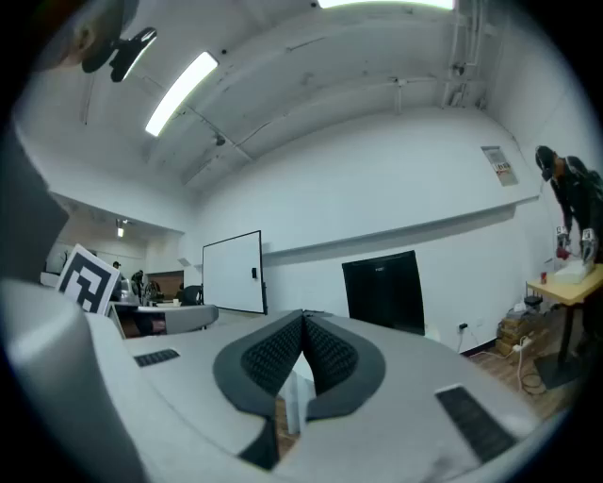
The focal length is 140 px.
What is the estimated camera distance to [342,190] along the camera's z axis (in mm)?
1401

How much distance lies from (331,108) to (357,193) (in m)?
1.22

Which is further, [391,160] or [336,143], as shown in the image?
[336,143]

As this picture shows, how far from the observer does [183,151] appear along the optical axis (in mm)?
1792

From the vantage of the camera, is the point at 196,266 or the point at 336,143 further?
the point at 196,266

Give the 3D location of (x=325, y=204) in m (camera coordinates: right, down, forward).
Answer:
(0.247, -0.364, 1.447)

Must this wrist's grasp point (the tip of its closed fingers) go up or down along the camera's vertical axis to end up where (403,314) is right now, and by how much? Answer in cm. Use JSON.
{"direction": "down", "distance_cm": 34.1}

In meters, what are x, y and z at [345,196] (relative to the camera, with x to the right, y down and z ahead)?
(0.440, -0.430, 1.375)

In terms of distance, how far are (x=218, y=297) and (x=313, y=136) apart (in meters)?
2.53

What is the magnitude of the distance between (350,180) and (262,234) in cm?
118.3

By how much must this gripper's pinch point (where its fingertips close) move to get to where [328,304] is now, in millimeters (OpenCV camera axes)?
(278, 615, 1259)

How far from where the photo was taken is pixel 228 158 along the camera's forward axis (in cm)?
204.3

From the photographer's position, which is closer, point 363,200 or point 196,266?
point 363,200

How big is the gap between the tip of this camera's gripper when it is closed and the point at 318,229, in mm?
1339

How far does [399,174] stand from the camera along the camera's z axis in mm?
1183

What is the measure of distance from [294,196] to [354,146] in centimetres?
93.5

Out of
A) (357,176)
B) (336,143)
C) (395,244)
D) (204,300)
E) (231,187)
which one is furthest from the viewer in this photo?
(231,187)

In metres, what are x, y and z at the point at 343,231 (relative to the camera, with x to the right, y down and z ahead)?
(0.396, -0.071, 1.321)

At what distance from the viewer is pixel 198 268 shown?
2251mm

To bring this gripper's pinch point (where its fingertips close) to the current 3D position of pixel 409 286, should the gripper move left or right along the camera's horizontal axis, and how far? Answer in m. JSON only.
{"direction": "right", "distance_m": 0.564}

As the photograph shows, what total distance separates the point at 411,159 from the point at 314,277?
64.30 inches

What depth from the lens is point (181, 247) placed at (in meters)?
2.39

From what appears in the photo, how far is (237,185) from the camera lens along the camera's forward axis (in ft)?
7.04

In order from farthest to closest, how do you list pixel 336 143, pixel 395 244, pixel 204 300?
pixel 204 300 → pixel 336 143 → pixel 395 244

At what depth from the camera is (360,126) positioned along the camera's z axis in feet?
4.77

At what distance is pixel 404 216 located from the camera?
111.2cm

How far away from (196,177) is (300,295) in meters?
2.87
